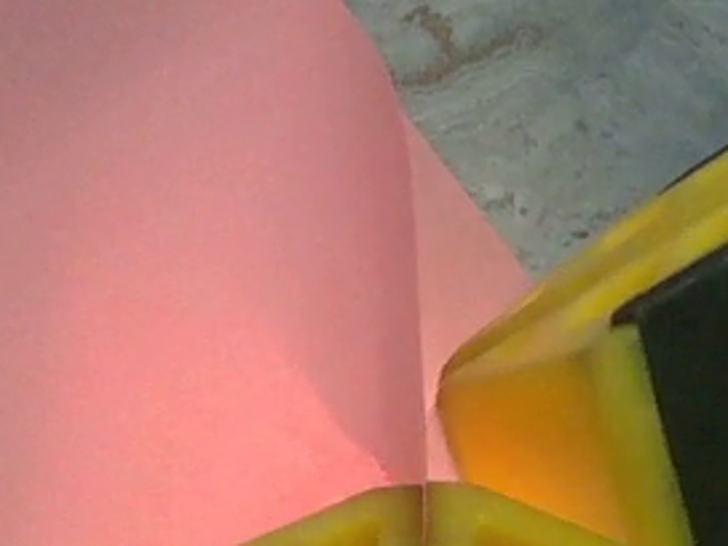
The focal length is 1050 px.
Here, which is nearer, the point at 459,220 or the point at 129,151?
the point at 129,151

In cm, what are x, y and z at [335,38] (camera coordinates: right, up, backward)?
(-0.4, 3.1, -13.8)

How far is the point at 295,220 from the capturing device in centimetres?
13.4

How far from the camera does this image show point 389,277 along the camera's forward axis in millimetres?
140

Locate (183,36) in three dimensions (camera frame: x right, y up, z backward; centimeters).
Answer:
(-2.2, 2.9, -12.8)

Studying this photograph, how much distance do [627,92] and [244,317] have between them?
71mm

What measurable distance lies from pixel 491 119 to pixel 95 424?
0.067 m

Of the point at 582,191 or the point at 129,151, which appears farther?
the point at 582,191

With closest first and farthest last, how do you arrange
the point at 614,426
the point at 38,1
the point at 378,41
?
the point at 614,426
the point at 38,1
the point at 378,41

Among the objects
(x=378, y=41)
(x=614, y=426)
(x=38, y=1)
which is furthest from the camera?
(x=378, y=41)

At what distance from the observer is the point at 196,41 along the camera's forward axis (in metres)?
0.129

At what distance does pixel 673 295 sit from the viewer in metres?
0.082

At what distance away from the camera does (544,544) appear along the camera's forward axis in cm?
8.0

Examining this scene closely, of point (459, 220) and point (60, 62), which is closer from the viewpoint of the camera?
point (60, 62)

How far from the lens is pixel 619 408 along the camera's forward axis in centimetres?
8.6

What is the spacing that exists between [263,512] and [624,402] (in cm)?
5.9

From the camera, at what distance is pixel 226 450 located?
0.423ft

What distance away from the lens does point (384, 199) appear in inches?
5.49

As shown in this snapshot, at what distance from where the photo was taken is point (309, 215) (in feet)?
0.441

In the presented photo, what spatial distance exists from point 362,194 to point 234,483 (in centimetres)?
3.9

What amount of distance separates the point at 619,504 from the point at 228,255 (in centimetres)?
5.9

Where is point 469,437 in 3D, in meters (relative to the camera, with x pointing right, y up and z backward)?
(0.011, -0.017, -0.113)

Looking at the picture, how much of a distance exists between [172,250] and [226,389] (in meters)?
0.018
